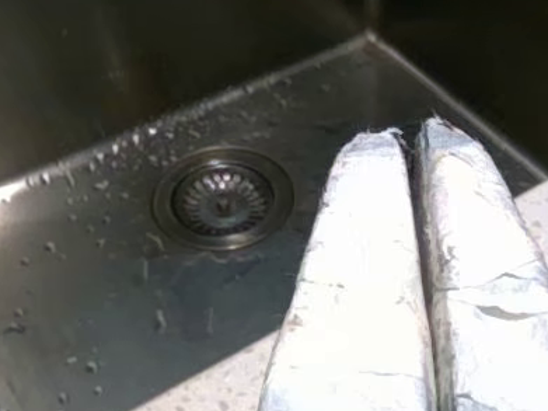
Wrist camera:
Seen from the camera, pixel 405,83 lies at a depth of 835 millimetres.
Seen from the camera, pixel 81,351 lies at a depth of 646 millimetres.
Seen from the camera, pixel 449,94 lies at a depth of 813 millimetres.
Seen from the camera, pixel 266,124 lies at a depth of 801 millimetres.
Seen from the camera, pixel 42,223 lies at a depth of 720 millimetres.
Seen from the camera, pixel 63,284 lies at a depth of 685 millimetres.
